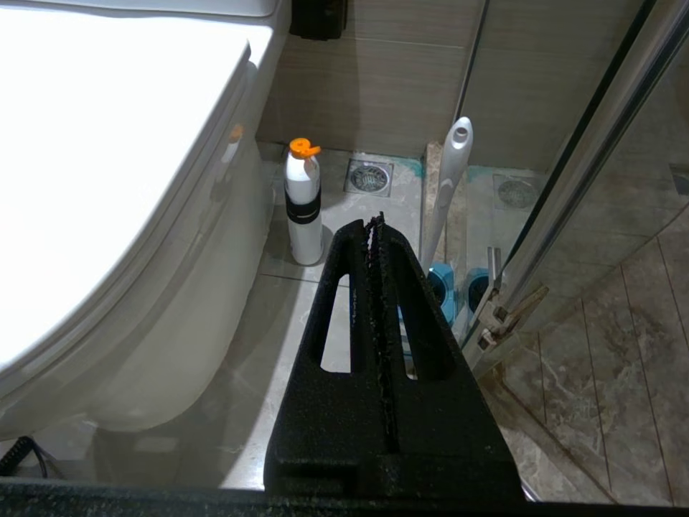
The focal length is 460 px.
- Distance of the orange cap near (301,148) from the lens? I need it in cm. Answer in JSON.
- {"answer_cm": 64.0}
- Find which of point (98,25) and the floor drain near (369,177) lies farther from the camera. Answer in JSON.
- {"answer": "floor drain near (369,177)"}
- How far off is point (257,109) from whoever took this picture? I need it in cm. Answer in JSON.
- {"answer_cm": 55.6}
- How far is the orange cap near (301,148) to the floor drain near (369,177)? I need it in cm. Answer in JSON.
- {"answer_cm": 34.4}
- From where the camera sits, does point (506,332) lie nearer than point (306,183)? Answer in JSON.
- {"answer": true}
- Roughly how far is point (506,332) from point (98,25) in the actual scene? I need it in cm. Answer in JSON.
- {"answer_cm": 56.2}
